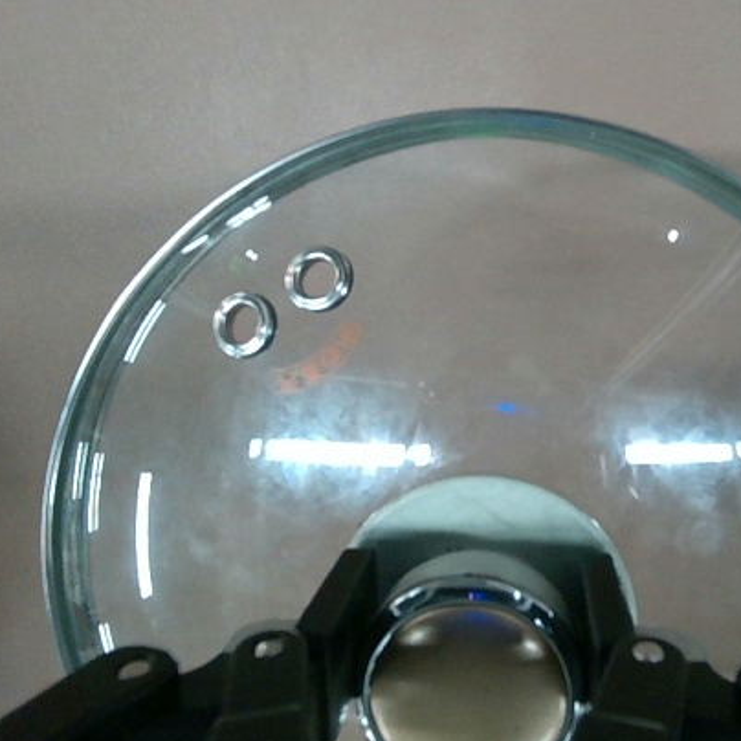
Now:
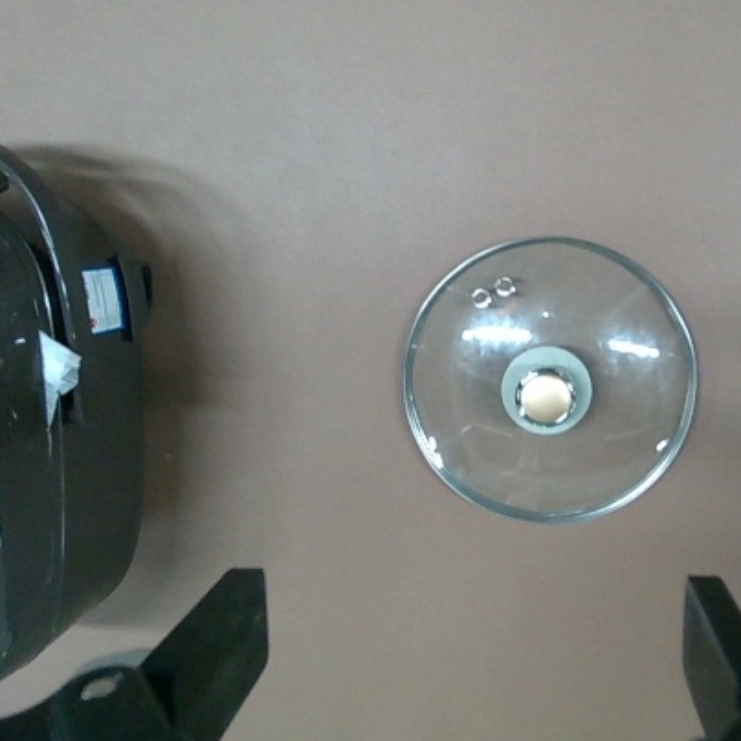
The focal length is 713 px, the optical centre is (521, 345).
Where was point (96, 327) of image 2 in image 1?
out of view
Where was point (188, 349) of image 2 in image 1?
out of view
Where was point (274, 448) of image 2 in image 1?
[29, 583]
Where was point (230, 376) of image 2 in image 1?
out of view
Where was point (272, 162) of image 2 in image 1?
out of view
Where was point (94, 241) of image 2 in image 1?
out of view
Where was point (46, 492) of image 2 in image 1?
out of view
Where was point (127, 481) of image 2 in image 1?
out of view
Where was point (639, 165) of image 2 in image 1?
[545, 74]
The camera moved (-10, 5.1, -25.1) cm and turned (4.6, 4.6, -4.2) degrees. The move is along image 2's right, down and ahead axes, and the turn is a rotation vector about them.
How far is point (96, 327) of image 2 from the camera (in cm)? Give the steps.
In image 1: out of view, so can't triangulate
Depth by eye ≈ 48.8 cm
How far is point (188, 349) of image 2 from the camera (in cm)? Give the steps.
In image 1: out of view, so can't triangulate
Depth by eye ≈ 59.2 cm
